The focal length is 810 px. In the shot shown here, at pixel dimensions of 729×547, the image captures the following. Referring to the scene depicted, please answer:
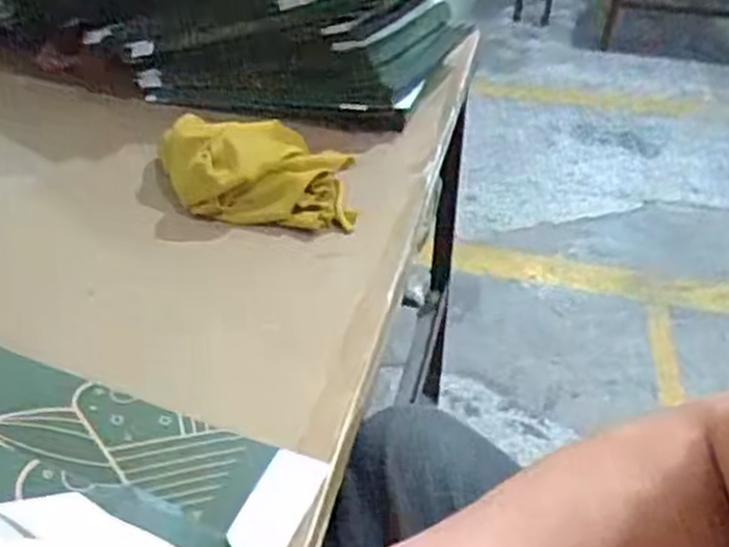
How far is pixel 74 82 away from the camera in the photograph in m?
1.124

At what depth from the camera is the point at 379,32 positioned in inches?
38.61

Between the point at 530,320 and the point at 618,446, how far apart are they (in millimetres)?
1704

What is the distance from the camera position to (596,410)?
1750 millimetres

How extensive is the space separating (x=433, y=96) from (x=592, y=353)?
106.2 centimetres

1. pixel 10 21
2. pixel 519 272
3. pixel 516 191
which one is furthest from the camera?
pixel 516 191

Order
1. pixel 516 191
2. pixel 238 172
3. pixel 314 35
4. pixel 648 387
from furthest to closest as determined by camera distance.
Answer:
1. pixel 516 191
2. pixel 648 387
3. pixel 314 35
4. pixel 238 172

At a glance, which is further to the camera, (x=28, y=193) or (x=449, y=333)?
(x=449, y=333)

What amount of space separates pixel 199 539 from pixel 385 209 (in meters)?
0.452

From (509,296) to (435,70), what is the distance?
112.8 cm

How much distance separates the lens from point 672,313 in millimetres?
2073

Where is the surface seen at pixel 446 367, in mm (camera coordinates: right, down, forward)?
(182, 209, 1818)

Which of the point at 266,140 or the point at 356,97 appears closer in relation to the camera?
the point at 266,140

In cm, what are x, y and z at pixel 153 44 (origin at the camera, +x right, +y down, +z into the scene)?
(-26.1, -28.4, 99.0)

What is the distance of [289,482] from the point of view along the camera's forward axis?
47.3 cm

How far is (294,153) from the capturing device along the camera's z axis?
31.92 inches

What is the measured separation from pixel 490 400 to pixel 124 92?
1009mm

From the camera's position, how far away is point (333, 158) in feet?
2.685

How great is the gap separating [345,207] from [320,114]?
220 mm

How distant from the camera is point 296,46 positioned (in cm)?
95.1

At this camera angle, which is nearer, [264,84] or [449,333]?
[264,84]

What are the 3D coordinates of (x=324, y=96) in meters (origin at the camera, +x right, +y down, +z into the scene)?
(-0.049, -0.220, 1.004)

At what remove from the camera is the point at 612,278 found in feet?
7.435
